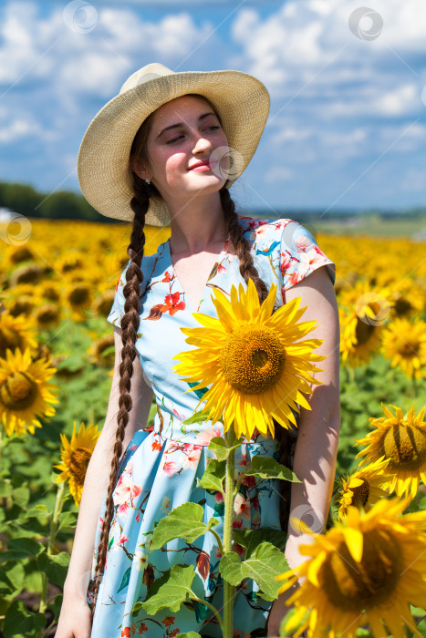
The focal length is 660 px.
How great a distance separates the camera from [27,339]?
10.8ft

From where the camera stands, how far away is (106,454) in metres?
2.00

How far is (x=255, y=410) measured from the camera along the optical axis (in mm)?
1394

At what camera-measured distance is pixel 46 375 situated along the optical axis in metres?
2.80

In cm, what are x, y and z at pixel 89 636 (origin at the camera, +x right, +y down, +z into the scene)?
(-34, 87, 182)

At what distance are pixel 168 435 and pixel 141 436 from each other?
18 centimetres

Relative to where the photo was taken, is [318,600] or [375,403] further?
[375,403]

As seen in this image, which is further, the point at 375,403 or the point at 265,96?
the point at 375,403

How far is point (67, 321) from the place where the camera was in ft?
18.3

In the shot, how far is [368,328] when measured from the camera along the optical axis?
3061 mm

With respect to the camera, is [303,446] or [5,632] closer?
[303,446]

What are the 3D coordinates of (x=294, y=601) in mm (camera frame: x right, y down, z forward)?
(123, 427, 1003)

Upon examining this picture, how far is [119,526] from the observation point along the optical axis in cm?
182

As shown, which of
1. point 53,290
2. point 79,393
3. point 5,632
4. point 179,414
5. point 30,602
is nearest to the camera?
point 179,414

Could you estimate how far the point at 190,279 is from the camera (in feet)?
6.19

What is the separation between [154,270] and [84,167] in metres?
0.42

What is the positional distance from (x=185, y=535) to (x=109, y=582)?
468mm

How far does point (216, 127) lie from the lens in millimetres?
1879

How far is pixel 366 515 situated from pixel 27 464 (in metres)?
3.27

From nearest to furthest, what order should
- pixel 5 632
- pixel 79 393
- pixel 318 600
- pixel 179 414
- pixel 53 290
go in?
pixel 318 600 → pixel 179 414 → pixel 5 632 → pixel 79 393 → pixel 53 290

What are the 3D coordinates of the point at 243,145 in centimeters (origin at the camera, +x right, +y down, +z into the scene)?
(10, -56, 215)

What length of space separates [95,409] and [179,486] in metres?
2.31

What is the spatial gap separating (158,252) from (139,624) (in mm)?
1052
